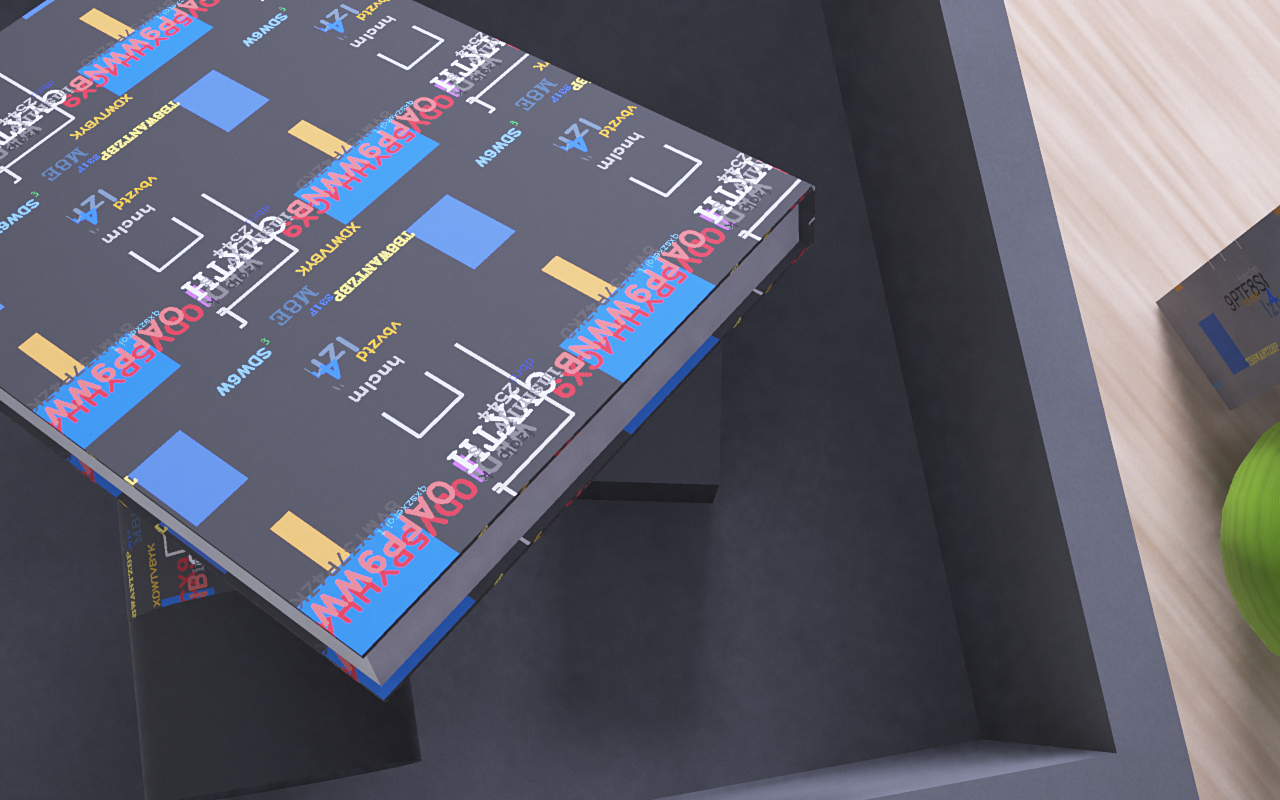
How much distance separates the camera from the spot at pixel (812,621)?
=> 0.408 m
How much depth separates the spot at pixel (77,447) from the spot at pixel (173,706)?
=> 0.045 m
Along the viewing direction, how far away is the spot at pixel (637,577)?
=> 0.411 m
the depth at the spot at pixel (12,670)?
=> 0.406 m
